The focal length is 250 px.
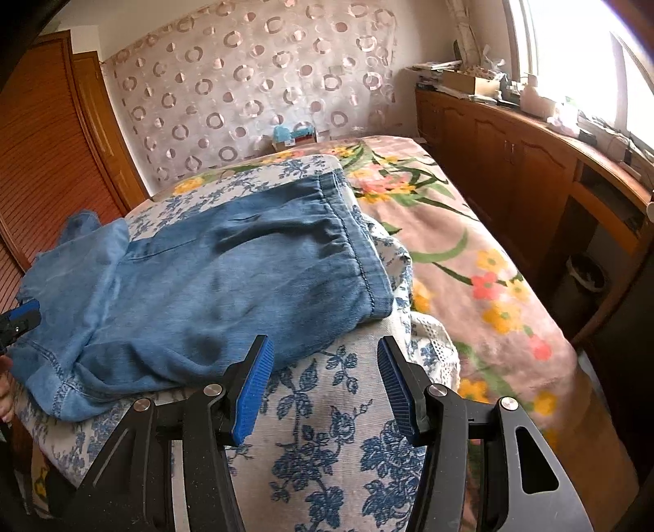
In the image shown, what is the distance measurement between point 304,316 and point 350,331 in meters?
0.03

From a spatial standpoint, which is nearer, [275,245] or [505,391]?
[275,245]

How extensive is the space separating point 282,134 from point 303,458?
1.89m

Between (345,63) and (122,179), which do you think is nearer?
(345,63)

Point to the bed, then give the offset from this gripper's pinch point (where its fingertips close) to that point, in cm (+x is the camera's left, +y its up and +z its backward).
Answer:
(470, 262), offset (-32.1, 7.4, -36.6)

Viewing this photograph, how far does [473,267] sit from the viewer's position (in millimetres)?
484

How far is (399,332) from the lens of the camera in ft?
0.48

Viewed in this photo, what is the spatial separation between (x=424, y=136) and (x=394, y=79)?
499 mm

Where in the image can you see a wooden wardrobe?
[45, 163]

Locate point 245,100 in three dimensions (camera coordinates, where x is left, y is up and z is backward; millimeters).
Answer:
(562, 1276, -1434)

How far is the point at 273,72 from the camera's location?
1310 mm

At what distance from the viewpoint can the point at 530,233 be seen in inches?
32.43

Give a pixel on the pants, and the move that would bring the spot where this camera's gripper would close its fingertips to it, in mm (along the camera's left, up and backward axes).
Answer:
(228,286), offset (76, 31, -60)

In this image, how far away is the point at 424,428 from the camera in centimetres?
6.3

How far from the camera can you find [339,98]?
1.48 m

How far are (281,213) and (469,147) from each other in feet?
4.57

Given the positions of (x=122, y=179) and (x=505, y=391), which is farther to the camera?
(x=122, y=179)

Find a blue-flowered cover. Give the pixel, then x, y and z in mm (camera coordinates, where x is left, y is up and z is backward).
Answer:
[339,442], at (-7, -80, -106)

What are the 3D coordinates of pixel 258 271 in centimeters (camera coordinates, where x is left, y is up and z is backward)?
(5.2, 0.6, -19.8)

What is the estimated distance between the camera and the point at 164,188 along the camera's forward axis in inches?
71.64

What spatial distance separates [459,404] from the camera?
6.5 centimetres
